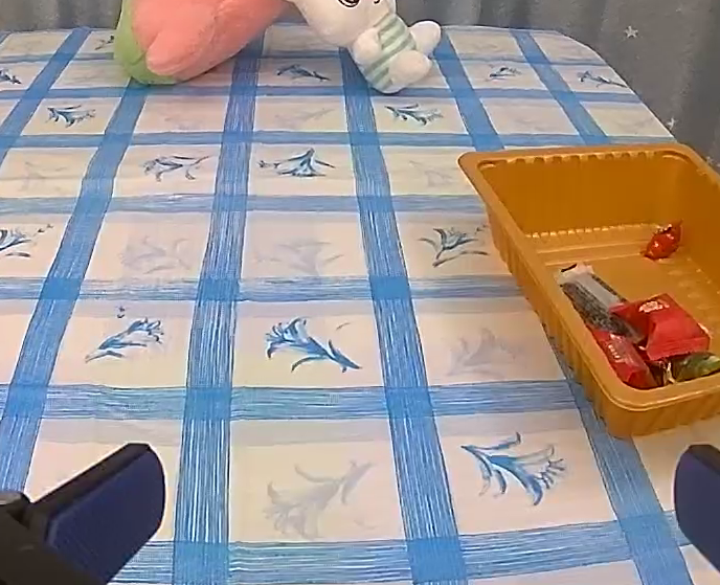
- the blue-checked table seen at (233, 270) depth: 21.7 in
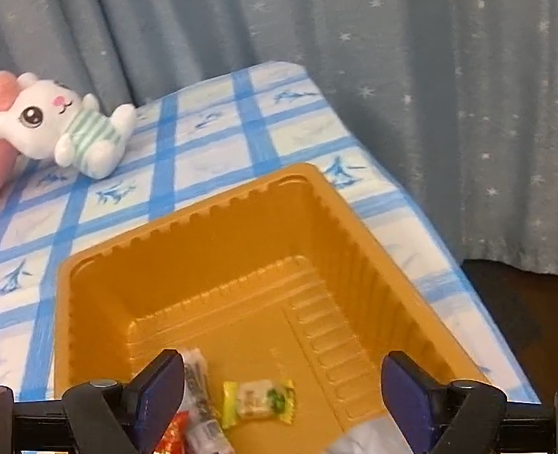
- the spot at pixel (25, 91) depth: 21.4 in
